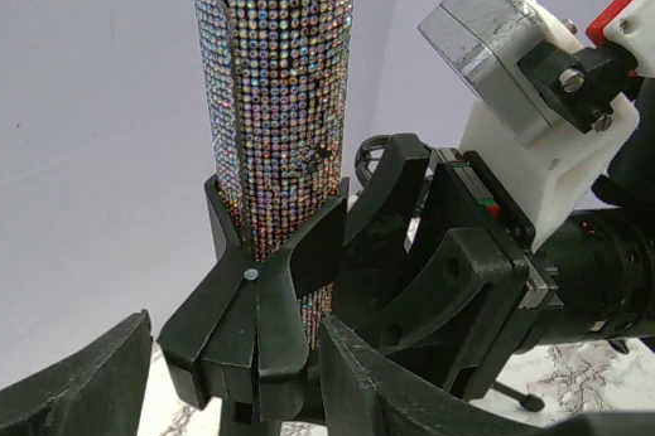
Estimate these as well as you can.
the glitter-covered microphone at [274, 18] forward distance from tips along the gripper's axis:
1.2 in
lateral correction for the glitter-covered microphone:
0.4 in to the right
